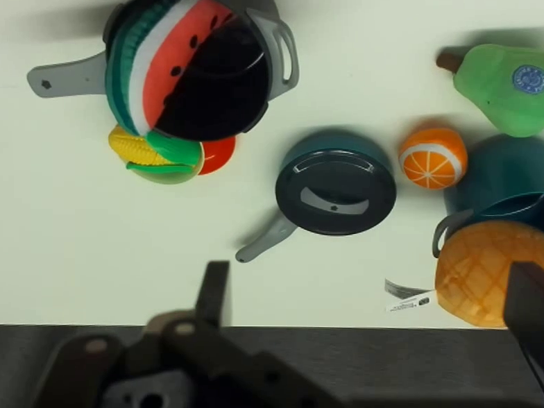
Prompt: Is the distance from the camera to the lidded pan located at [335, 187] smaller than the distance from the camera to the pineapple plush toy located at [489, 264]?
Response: No.

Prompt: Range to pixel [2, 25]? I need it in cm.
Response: 42.2 centimetres.

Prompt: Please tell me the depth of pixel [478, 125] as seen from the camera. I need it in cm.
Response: 45.0 centimetres.

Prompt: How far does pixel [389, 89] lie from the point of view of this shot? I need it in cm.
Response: 43.4 centimetres.

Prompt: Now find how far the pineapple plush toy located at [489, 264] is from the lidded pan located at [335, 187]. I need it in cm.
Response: 15.0 centimetres.

